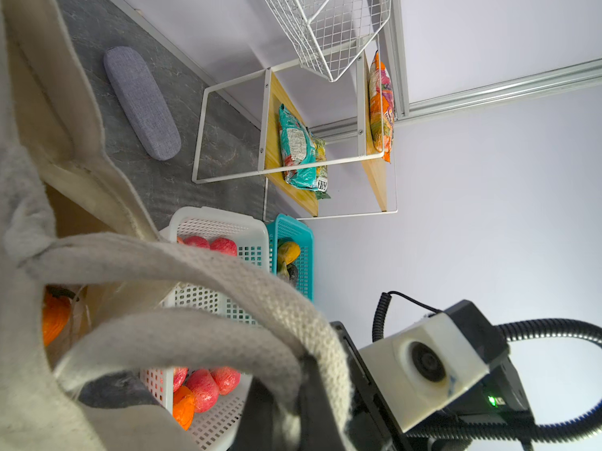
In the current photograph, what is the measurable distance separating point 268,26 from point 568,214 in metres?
0.746

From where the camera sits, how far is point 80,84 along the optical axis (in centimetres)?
10.4

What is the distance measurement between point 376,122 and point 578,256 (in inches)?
22.21

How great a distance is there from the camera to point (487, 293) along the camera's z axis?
0.692 m

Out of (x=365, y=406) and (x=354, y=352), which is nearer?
(x=365, y=406)

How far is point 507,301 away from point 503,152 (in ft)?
1.100

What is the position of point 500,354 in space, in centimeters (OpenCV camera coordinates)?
(9.3, 5.7, 13.6)

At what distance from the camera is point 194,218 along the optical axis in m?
0.397

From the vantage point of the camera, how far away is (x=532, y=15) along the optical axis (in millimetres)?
499

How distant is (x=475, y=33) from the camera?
1.740 feet

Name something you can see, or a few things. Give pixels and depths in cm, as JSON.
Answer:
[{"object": "grey case", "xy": [140, 101], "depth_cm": 39.1}]

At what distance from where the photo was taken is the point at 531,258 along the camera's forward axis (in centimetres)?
66.8

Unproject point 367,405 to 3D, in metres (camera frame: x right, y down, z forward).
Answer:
(0.040, 0.103, 0.171)

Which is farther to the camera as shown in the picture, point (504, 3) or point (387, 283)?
point (387, 283)

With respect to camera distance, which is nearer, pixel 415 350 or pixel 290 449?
pixel 290 449

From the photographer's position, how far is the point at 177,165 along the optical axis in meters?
0.487

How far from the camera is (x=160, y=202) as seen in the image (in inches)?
17.68

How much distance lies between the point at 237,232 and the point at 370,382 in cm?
41.4
